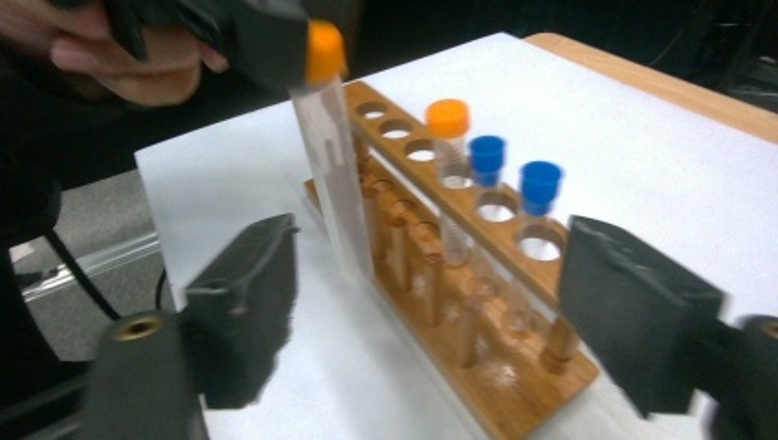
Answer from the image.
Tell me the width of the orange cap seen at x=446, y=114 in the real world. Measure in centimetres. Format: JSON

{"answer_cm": 2.0}

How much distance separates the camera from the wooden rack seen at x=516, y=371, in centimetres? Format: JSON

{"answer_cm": 21.1}

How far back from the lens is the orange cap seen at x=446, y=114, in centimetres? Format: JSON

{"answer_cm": 19.0}

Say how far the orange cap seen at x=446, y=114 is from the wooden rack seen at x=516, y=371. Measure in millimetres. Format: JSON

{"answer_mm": 138}

